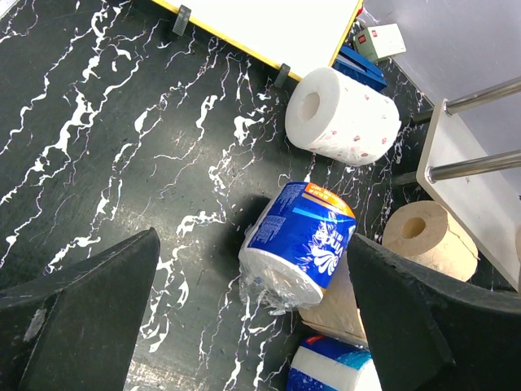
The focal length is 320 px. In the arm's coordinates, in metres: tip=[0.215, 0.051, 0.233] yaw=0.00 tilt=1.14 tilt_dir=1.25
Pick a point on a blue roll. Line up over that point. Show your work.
Blue roll: at (301, 244)
Where the gripper would land: (133, 244)
Error right in the image: about 0.141 m
Error up in the image: about 0.001 m
Image right, in the arm's axes = (cos(yaw), sin(yaw)) = (cos(0.00), sin(0.00)) = (1.000, 0.000)
Image up, in the arm's axes = (-sin(yaw), cos(yaw)) = (0.000, 1.000)
Move = error right * image right + error up * image up = 0.141 * (1.000, 0.000) + 0.001 * (0.000, 1.000) = (0.141, 0.001) m
New position = tip + move = (0.215, 0.051) + (0.141, 0.001) = (0.356, 0.052) m
Distance to move = sqrt(0.141^2 + 0.001^2) = 0.141 m
Lined up before moving (within 0.02 m)? 0.141 >= 0.02, so no
